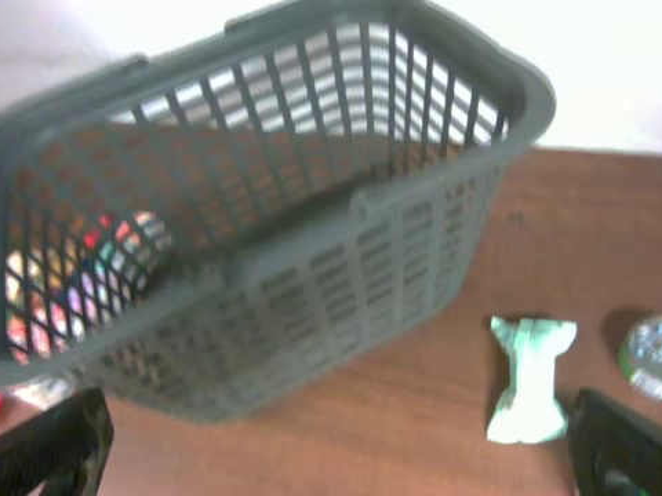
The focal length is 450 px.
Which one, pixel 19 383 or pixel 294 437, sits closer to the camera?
pixel 19 383

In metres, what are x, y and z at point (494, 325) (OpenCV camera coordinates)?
(0.178, 0.085, 0.481)

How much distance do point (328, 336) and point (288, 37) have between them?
31.8 cm

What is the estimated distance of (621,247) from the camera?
21.04 inches

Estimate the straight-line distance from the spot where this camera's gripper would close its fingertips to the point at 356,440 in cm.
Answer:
39.2

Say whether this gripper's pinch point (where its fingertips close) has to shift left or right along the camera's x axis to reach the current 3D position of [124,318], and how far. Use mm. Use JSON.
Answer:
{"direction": "left", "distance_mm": 121}

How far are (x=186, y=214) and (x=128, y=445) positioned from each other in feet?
0.895

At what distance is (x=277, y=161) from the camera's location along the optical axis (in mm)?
589

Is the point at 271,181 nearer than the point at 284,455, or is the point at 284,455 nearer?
the point at 284,455

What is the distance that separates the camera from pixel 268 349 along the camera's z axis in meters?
0.367

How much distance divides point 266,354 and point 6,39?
812 mm

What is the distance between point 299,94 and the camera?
52.9 centimetres

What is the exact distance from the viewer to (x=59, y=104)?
42.0cm

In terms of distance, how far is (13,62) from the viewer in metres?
0.839

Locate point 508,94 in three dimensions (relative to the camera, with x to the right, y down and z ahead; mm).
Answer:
(140, -122, 348)

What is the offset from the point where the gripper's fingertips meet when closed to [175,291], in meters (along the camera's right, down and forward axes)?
(-0.094, -0.009, 0.171)

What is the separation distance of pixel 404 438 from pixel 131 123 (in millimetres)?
424

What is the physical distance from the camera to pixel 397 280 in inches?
15.01

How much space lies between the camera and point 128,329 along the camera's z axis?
25.9cm

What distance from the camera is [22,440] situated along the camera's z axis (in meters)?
0.071

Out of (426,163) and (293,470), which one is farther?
(426,163)

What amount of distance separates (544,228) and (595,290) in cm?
10.2

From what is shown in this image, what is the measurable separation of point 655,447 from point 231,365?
32.5cm

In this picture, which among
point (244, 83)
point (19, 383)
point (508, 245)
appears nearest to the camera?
point (19, 383)

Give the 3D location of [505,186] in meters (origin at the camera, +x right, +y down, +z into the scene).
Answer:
(0.246, -0.086, 0.623)

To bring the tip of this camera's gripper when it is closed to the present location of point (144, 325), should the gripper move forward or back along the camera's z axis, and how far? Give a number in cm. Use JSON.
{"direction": "forward", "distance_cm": 16.6}

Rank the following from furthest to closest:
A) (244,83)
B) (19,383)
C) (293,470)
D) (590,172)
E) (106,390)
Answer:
(590,172), (244,83), (293,470), (106,390), (19,383)
